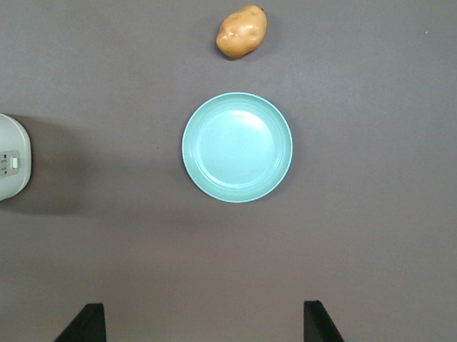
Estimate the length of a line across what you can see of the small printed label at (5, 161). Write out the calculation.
True size ≈ 4.1 cm
Edge pixels: (4, 151), (8, 175)
Size in the image = √((8 - 4)² + (175 - 151)²) = 24 px
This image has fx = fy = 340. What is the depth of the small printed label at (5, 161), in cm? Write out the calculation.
Distance from the camera = focal length × true size / size in the image = 340 × 4.1 / 24 = 58.1 cm
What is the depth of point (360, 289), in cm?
67.8
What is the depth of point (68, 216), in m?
0.661
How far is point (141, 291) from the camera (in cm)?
68.9
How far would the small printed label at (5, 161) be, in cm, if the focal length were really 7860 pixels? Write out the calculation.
Distance from the camera = focal length × true size / size in the image = 7860 × 4.1 / 24 = 1342.7 cm
